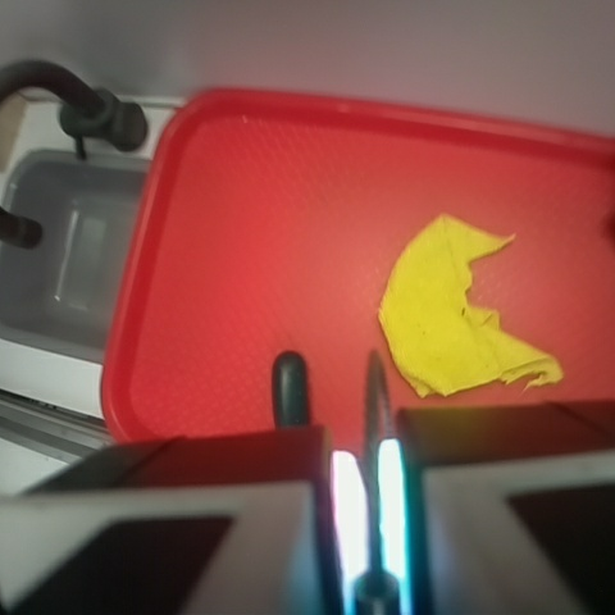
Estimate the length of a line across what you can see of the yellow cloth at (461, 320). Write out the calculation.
Real span ≈ 11.0 cm
Edge pixels: (427, 227), (484, 382)
Span in the image = sqrt((484 - 427)^2 + (382 - 227)^2) = 165 px
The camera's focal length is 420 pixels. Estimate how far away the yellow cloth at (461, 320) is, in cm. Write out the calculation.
Distance from the camera = focal length * real span / span in the image = 420 * 11.0 / 165 = 28.0 cm
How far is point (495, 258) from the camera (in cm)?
29.8
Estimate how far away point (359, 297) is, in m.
0.307
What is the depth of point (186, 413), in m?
0.315
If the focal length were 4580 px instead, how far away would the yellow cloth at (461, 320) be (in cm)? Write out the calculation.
Distance from the camera = focal length * real span / span in the image = 4580 * 11.0 / 165 = 305.3 cm
